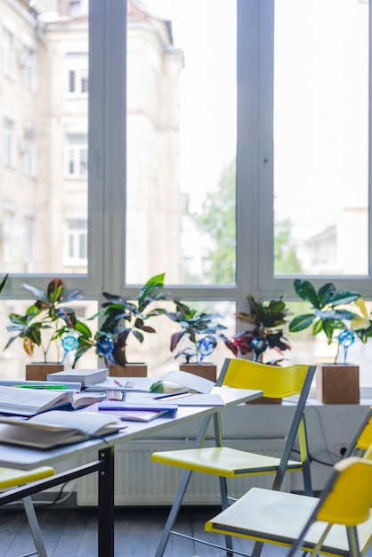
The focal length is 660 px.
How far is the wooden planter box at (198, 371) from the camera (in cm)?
345.1
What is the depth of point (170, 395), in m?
2.193
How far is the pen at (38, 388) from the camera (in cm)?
221.1
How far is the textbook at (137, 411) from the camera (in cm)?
193.3
